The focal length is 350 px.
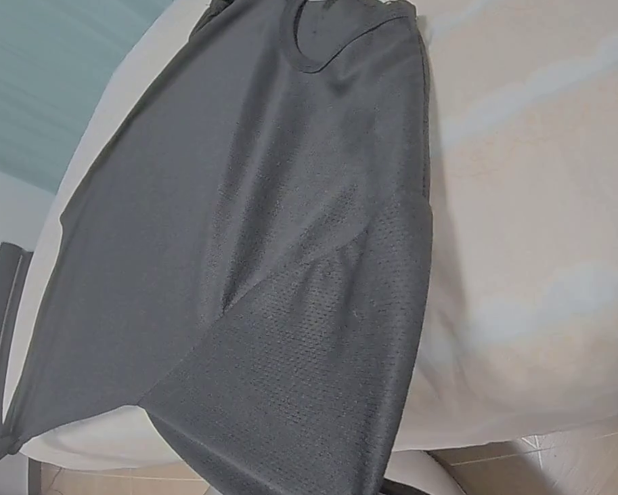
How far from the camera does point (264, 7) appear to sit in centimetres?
31.9

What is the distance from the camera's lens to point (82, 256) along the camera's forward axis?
16.39 inches

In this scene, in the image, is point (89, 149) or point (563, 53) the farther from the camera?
point (89, 149)

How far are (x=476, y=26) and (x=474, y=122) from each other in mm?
64

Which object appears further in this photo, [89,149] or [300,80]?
[89,149]

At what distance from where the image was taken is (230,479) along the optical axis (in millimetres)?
122

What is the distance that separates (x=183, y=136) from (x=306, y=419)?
27.7cm

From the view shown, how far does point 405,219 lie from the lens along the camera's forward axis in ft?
0.387

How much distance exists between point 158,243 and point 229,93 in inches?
5.09

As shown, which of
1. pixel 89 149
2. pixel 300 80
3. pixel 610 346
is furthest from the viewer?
pixel 89 149

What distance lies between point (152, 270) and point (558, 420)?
0.895 feet

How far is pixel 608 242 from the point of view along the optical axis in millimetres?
85

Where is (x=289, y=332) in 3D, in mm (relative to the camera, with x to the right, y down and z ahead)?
(-8, 32, 132)

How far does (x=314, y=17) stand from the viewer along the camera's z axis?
0.245m

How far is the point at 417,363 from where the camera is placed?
11.9 cm

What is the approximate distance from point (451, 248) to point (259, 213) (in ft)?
0.330

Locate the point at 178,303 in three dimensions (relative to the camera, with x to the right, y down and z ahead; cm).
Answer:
(-8.2, 3.3, 21.3)

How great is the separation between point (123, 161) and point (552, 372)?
0.487m

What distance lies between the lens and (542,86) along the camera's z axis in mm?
113

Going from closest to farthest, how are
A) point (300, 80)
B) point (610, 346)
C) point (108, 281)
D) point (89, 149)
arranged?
point (610, 346) → point (300, 80) → point (108, 281) → point (89, 149)

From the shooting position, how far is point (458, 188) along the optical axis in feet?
0.396

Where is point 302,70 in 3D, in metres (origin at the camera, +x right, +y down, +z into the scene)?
(-0.005, -0.112, 0.217)
